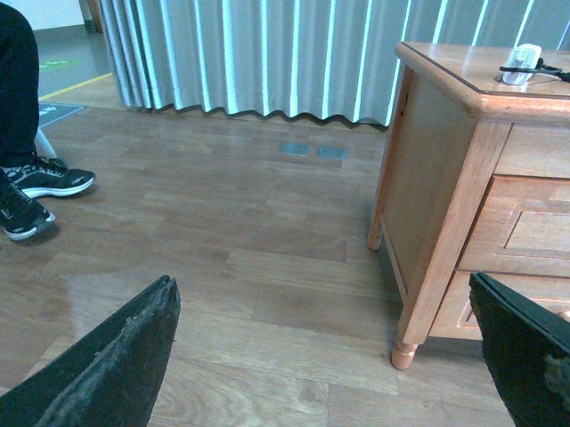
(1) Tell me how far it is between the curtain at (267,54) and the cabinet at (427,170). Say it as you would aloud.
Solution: One hundred forty-four centimetres.
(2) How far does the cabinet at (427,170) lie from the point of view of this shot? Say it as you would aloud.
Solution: Fifty-seven centimetres.
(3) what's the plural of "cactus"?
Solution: Cacti or cactuses
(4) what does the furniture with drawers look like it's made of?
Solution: Reddish-brown wood
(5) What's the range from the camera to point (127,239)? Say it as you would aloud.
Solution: One hundred centimetres.
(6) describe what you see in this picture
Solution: A view over a wood-look floor with dark gripper fingers at the bottom corners, a person's legs in black sneakers at left, a light curtain at the back and a wooden piece with drawers at right.
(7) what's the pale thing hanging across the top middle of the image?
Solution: It's a pale blue pleated curtain.
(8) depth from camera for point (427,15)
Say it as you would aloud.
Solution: One hundred fifty-four centimetres.
